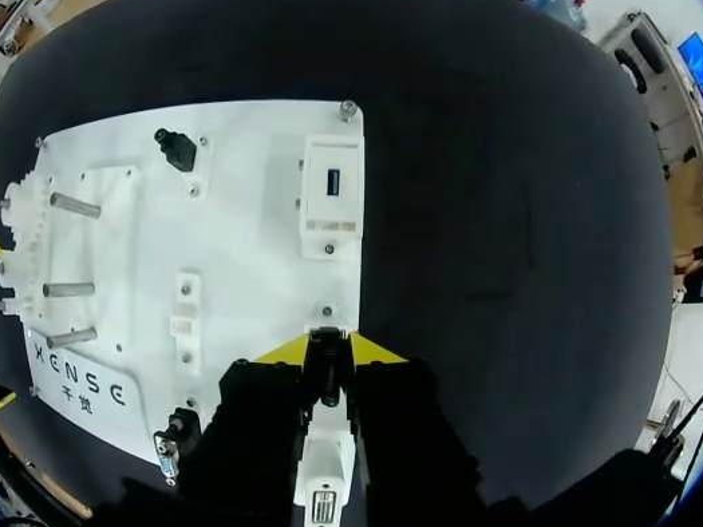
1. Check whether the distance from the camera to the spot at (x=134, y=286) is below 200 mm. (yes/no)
Yes.
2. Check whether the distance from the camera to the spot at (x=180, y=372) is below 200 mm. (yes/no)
Yes.
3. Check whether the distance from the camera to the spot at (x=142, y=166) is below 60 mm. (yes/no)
No.
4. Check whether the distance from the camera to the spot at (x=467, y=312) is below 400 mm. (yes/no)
Yes.
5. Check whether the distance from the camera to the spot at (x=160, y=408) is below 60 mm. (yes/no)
No.
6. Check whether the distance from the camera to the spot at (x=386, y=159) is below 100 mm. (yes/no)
No.
